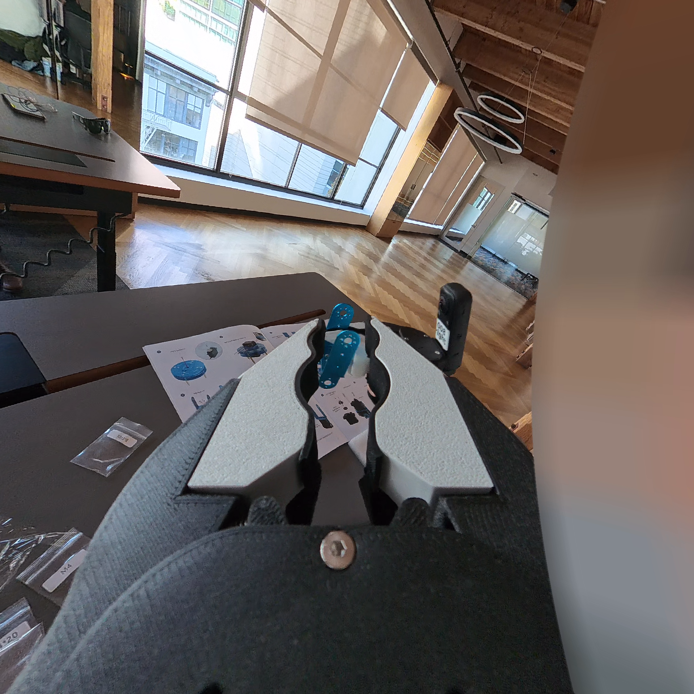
depth at the spot at (0,380):
0.3 metres
additional distance the spot at (236,167) beyond the spot at (506,411):
0.6 metres
true distance the spot at (0,380) to the spot at (236,167):
4.3 metres
depth of the spot at (125,275):
2.1 metres
